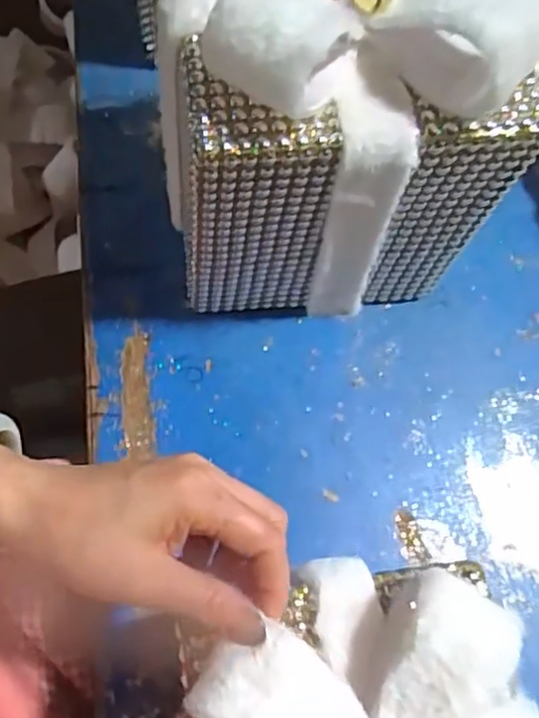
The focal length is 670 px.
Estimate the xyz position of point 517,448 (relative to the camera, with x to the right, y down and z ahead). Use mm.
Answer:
(193, 69, 547)

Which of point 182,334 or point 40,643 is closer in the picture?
point 40,643

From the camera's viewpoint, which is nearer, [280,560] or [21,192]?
[280,560]

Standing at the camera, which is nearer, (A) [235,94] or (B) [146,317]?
(A) [235,94]

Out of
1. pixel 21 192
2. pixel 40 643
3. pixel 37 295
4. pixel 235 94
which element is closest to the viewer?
pixel 235 94

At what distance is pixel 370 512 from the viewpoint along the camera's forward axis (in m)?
0.501

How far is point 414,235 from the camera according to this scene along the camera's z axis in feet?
1.593

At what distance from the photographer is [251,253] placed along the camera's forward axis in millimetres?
470

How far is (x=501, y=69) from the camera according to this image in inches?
13.83

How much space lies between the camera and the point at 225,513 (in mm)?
293

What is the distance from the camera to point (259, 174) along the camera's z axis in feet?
1.267

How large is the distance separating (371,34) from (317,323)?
9.02 inches

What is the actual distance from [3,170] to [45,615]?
0.675 meters

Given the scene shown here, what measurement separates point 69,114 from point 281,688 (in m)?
0.911

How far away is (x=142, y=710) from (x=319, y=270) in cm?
31.8

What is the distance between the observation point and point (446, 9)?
363 mm

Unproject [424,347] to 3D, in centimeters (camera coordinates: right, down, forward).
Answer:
(12.6, -1.0, 56.6)

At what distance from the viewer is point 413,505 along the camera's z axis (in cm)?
51.1

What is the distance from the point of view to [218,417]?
51.9 centimetres

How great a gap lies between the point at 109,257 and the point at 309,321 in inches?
6.98

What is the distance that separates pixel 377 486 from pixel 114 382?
0.215m

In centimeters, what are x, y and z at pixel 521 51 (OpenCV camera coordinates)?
(12.6, -15.5, 34.9)

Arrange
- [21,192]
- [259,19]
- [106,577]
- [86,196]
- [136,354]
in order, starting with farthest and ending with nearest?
[21,192] > [86,196] > [136,354] > [259,19] > [106,577]
